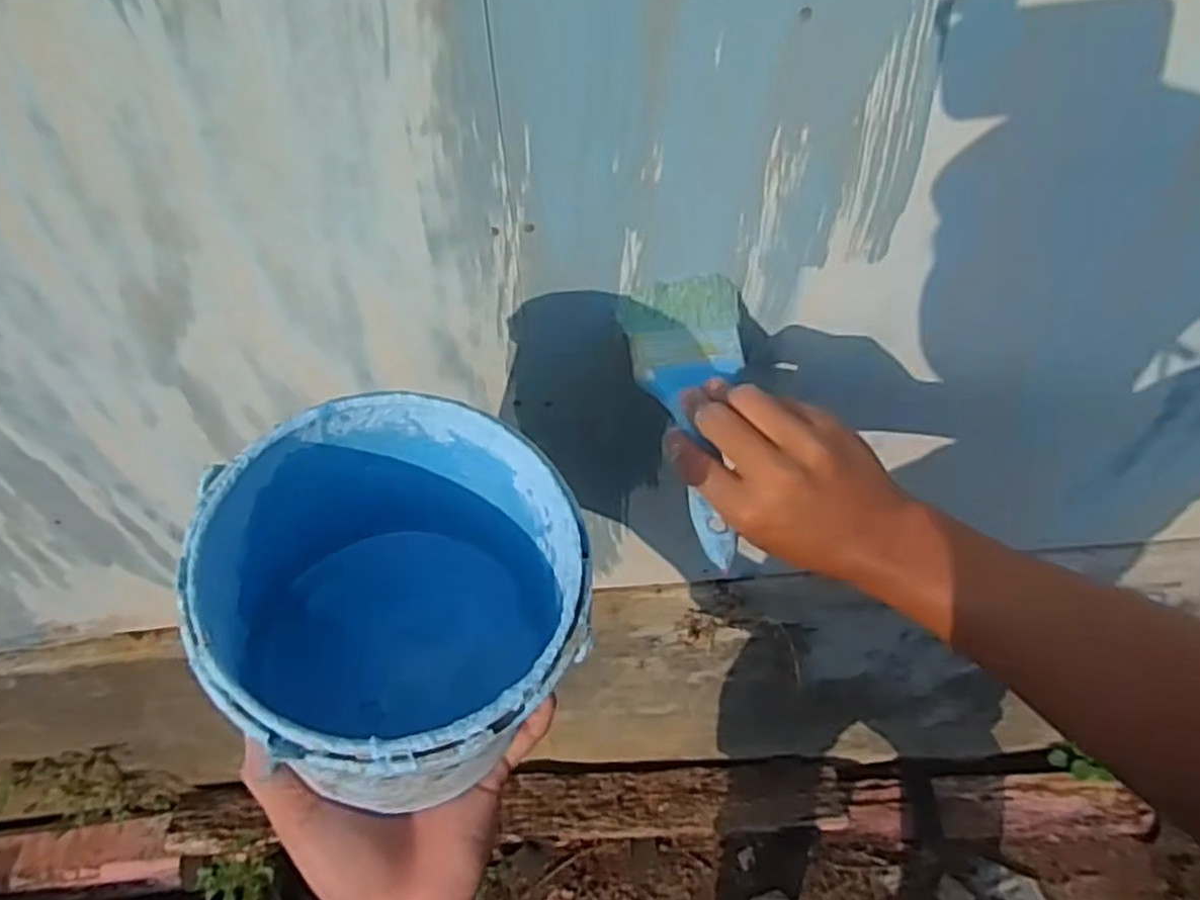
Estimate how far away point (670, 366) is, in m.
0.47
